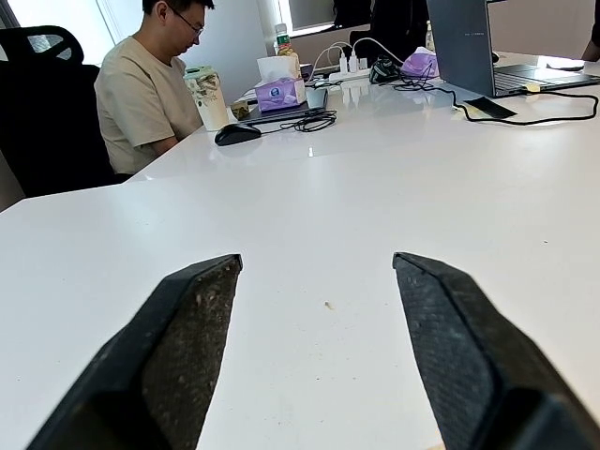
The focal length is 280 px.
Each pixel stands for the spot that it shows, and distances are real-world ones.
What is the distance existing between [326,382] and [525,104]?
630mm

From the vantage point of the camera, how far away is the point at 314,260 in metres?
0.271

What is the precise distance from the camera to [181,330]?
2.47 inches

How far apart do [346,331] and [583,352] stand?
13.7cm

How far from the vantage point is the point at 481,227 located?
0.265 m

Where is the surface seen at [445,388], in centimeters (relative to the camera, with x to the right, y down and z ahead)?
(3.2, 3.4, 6.6)

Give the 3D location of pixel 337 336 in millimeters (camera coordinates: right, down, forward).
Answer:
(21, 65, 195)

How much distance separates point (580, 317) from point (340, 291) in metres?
0.155

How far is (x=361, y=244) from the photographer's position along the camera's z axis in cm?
28.3

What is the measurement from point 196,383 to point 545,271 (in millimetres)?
247

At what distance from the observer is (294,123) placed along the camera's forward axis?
0.781 meters

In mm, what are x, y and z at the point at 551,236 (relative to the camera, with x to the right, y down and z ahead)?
(205, -5, 238)

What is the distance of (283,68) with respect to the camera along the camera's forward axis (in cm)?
83.9

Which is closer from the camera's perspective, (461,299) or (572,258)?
(461,299)

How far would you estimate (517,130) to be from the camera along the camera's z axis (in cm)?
43.9

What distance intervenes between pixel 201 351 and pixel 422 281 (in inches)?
2.38

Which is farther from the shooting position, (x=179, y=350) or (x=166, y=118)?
(x=166, y=118)

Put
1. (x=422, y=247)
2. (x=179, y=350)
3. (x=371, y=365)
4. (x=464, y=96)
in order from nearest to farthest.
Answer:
(x=179, y=350), (x=371, y=365), (x=422, y=247), (x=464, y=96)

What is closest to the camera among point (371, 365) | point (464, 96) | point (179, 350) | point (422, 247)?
point (179, 350)

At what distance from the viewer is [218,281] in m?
0.083

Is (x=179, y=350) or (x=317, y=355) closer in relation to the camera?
(x=179, y=350)

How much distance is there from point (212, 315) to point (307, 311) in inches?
5.75

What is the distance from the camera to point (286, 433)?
15.1 cm
